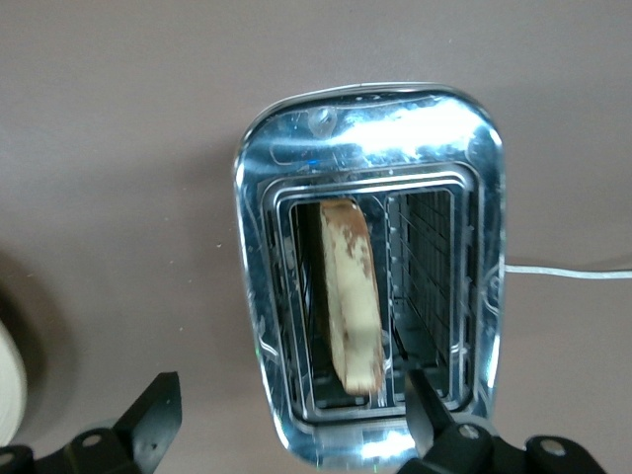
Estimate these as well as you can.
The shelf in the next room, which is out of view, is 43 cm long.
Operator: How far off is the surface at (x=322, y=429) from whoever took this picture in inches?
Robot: 9.9 inches
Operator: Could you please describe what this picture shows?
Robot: Seen from above, a shiny toaster with a slice of bread in its left slot sits on a plain greyish-brown surface, with dark gripper fingers at the bottom and part of a round, pale object at the left edge.
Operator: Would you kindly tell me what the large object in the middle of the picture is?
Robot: It is a shiny two-slot toaster.
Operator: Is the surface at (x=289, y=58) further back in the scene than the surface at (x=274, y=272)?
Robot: yes
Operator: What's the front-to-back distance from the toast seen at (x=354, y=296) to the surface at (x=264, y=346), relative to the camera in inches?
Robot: 2.3 inches
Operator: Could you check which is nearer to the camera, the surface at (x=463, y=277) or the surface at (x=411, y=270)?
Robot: the surface at (x=463, y=277)
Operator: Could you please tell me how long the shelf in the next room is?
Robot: 43 cm long.
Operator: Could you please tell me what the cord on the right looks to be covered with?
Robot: The cord seems to be covered in white plastic or rubber.
